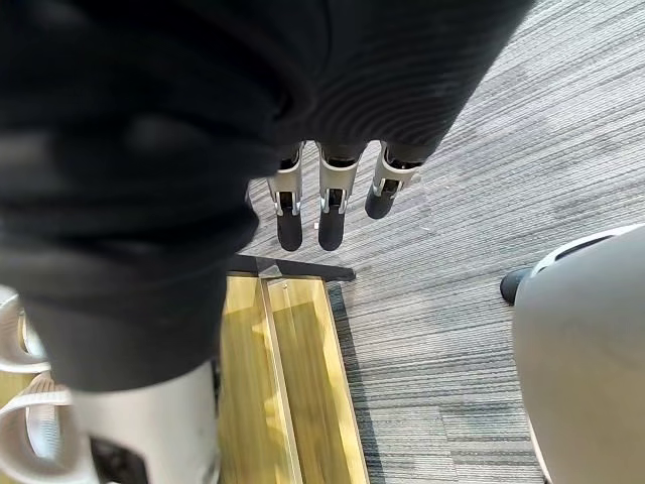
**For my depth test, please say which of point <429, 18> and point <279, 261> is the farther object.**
point <279, 261>

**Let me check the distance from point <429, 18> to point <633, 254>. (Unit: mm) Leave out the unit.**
110

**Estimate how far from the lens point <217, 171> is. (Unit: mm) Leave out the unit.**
46

